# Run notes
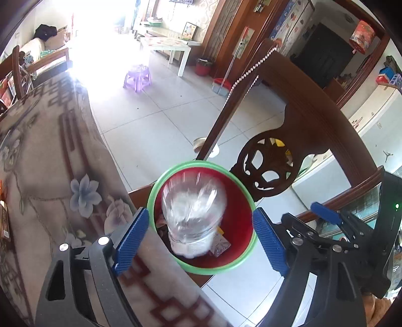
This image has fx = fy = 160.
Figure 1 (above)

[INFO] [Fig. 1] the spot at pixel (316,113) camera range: 24.8 cm
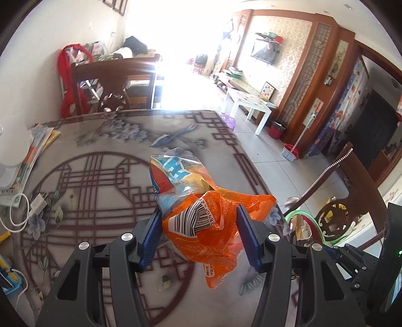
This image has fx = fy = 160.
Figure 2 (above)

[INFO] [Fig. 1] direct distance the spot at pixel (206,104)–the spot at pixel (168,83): 56.6 cm
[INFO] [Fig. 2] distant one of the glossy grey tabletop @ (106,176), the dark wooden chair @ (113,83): the dark wooden chair
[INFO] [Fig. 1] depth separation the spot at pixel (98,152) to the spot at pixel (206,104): 138.6 cm
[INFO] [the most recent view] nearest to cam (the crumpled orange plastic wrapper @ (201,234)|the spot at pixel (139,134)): the crumpled orange plastic wrapper @ (201,234)
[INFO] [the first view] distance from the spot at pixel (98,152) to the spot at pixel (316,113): 43.3 cm
